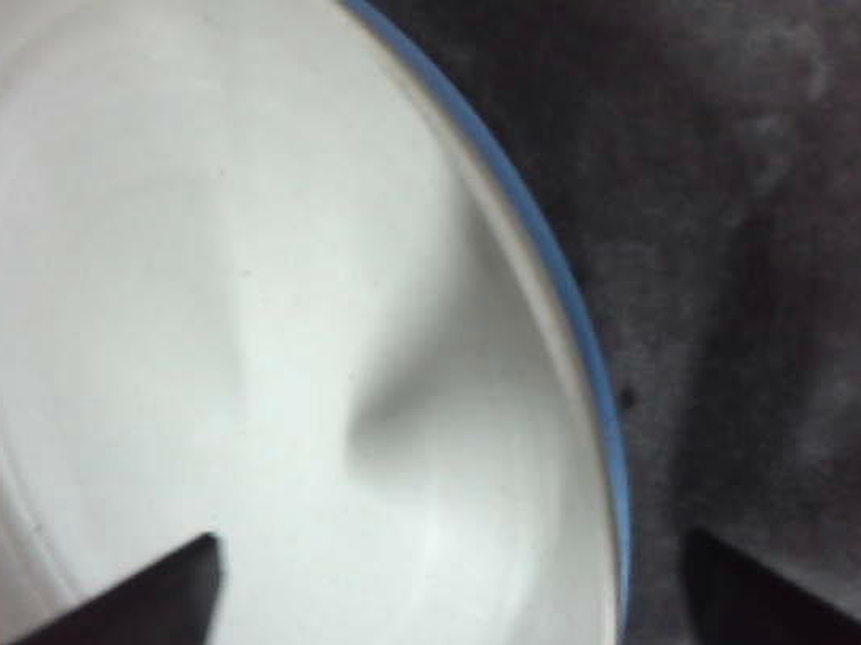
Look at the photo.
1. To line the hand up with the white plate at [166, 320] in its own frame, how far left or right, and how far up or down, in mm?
66 millimeters to the left; 25 millimeters up
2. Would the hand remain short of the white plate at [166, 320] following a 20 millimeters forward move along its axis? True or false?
true
